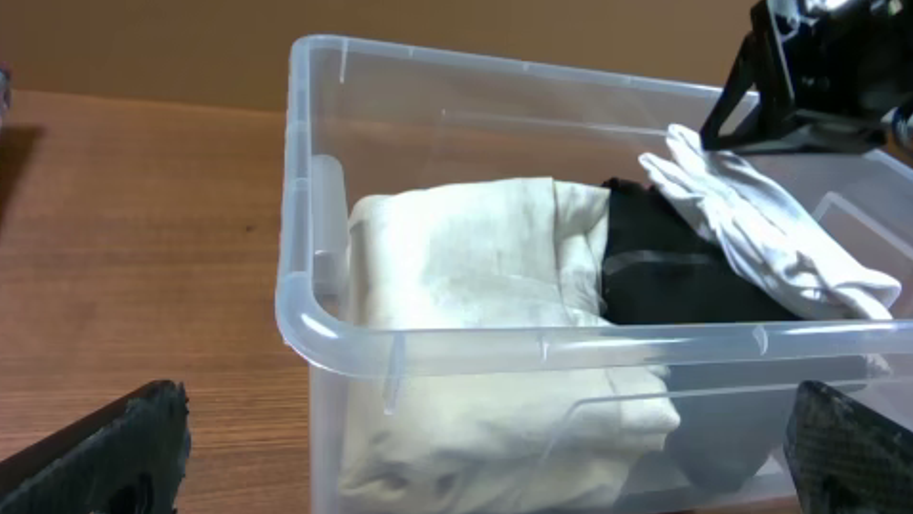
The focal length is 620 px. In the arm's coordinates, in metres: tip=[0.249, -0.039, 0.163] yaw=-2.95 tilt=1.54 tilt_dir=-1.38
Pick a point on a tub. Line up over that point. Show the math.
Tub: pixel (482, 402)
Spot straight below the gripper: below the image
Error right in the image ≈ 0.013 m
Error up in the image ≈ 0.072 m
Image right, in the arm's axes = (cos(yaw), sin(yaw)) = (cos(-2.95), sin(-2.95)) = (-0.982, -0.190)
Image up, in the arm's axes = (-sin(yaw), cos(yaw)) = (0.190, -0.982)
Move = error right * image right + error up * image up = 0.013 * (-0.982, -0.190) + 0.072 * (0.190, -0.982) = (0.001, -0.073) m
Goal = tip + move = (0.249, -0.039) + (0.001, -0.073) = (0.250, -0.112) m
Distance to move = sqrt(0.001^2 + (-0.073)^2) = 0.073 m
Already lined up (within 0.02 m)? 0.073 >= 0.02, so no
